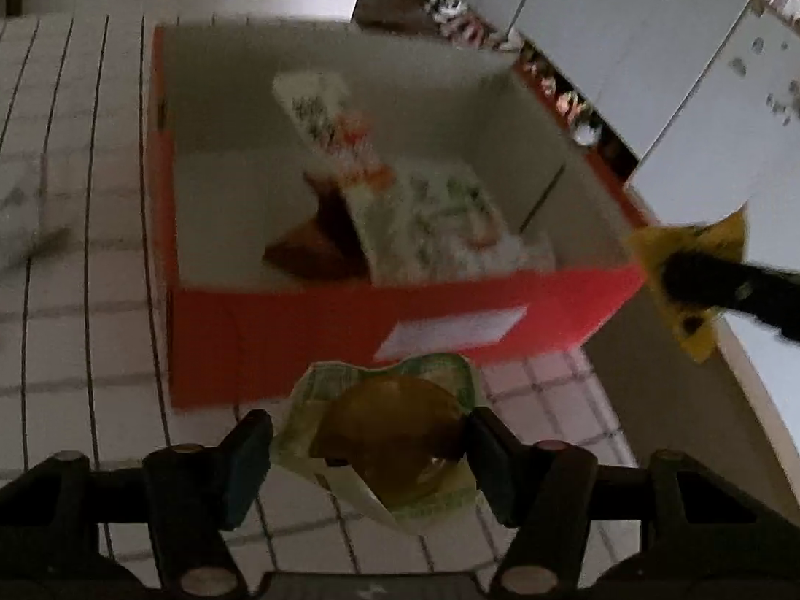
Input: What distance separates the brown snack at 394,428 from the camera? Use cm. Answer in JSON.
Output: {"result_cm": 13.5}
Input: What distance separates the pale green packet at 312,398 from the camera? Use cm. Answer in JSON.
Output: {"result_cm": 14.7}
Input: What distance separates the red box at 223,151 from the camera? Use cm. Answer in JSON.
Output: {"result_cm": 38.8}
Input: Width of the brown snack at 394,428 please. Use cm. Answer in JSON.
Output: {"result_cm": 3.4}
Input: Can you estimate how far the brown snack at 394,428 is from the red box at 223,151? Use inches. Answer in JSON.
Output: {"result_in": 12.2}
